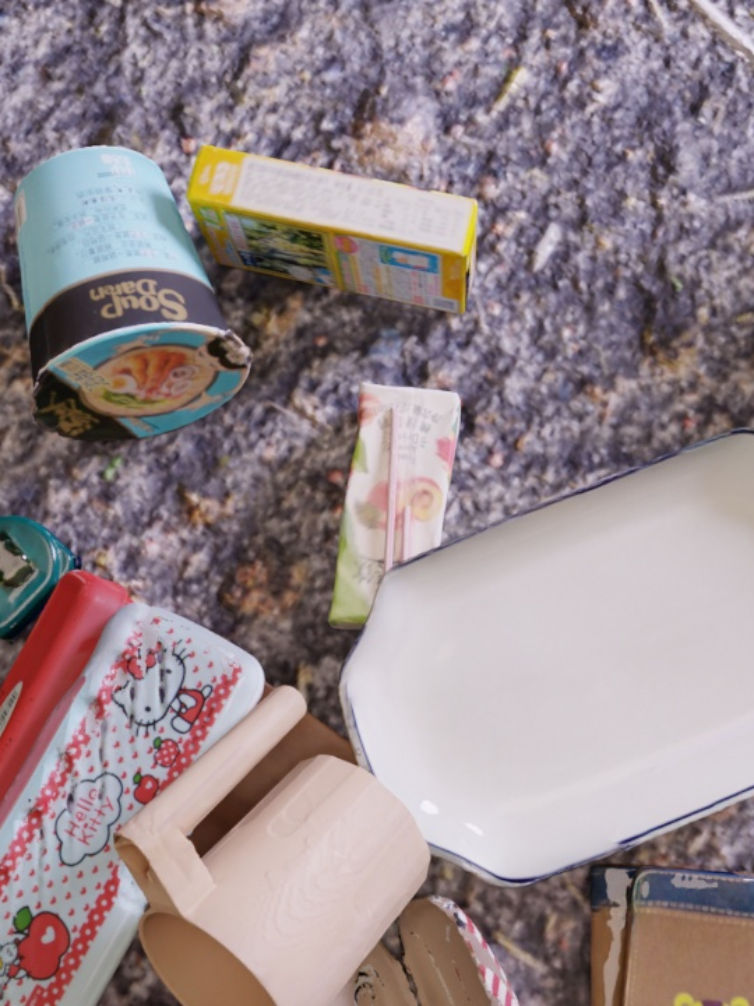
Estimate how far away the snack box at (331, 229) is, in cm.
64.9
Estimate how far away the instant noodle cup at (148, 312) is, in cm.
64.5
